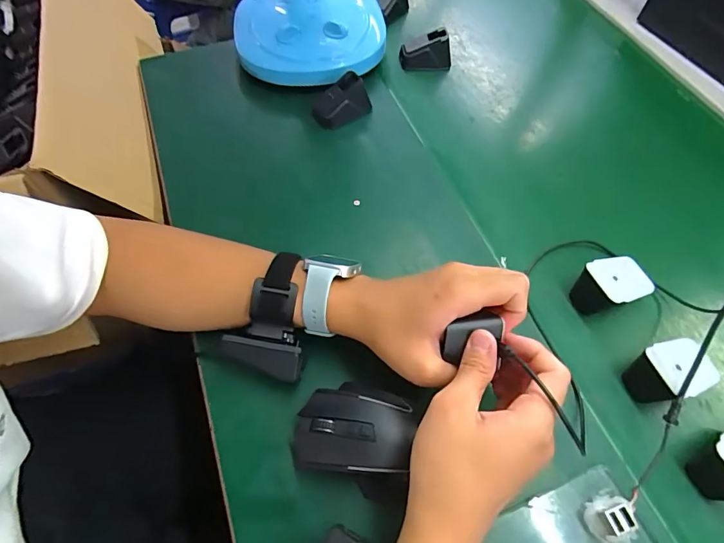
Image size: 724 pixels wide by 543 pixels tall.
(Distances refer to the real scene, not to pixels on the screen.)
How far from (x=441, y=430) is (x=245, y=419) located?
17.4 centimetres

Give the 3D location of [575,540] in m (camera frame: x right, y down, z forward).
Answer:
(0.153, 0.193, 0.308)

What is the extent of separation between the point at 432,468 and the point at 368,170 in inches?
12.81

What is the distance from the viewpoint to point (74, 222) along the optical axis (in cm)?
34.0

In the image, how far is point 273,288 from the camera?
0.34 m

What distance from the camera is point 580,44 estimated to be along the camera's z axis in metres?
0.70

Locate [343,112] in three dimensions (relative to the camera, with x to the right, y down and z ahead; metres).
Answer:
(-0.022, -0.190, 0.514)

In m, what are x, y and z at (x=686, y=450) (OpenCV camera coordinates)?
(0.269, 0.148, 0.355)

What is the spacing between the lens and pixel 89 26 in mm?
592

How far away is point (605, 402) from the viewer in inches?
14.93

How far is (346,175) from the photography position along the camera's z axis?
0.48m

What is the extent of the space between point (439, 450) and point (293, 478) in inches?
5.34

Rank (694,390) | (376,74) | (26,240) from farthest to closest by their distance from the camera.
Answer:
(376,74) → (694,390) → (26,240)

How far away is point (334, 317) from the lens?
0.34 meters

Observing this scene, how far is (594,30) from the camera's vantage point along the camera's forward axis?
0.69m

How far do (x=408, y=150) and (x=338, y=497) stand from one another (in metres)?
0.38

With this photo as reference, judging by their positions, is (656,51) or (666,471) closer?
(666,471)

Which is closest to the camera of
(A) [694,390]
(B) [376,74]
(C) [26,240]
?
(C) [26,240]

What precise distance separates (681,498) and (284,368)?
330 millimetres

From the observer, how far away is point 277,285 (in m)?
0.34

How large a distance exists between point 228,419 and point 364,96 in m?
0.39

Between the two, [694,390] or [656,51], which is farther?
[656,51]
